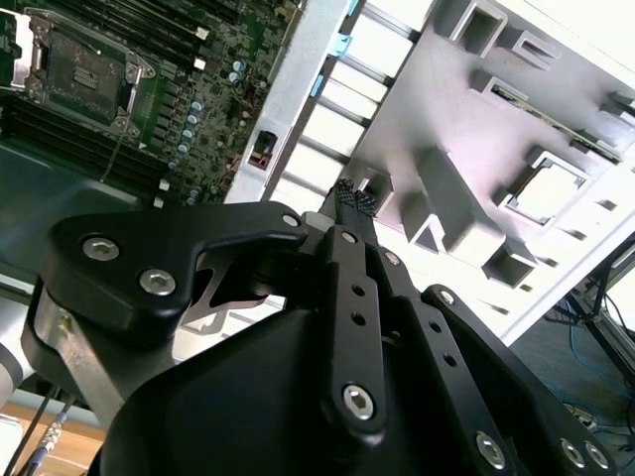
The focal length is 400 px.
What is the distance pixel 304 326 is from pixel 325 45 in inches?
5.22

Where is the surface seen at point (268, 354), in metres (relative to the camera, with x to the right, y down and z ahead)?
(-0.009, 0.022, 0.073)

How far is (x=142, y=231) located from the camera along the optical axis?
0.083 m

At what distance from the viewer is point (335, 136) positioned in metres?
0.363

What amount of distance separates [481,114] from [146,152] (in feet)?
0.983

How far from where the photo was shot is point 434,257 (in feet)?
1.409

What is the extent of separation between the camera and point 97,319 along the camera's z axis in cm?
7.0

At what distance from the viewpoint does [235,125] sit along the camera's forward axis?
1.112ft

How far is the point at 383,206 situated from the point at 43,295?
0.300 meters

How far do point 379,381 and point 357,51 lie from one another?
31.1 cm

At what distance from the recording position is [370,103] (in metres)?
0.345

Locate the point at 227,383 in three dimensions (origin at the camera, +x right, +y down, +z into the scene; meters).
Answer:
(-0.014, 0.024, 0.064)

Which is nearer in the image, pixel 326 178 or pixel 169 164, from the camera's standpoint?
pixel 169 164

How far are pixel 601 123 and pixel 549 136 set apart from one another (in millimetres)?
43

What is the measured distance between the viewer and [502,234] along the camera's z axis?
0.246 m

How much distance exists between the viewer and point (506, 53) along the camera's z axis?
0.314 metres

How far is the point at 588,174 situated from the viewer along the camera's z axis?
36.4 centimetres

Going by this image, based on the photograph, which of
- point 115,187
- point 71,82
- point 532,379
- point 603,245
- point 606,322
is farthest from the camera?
point 606,322

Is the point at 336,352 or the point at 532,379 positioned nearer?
the point at 336,352

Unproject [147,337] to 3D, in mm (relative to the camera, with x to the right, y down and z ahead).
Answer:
(-30, 18, 70)

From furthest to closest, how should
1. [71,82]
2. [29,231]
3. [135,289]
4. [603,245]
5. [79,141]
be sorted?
[603,245], [79,141], [71,82], [29,231], [135,289]

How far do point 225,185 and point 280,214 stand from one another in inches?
10.63
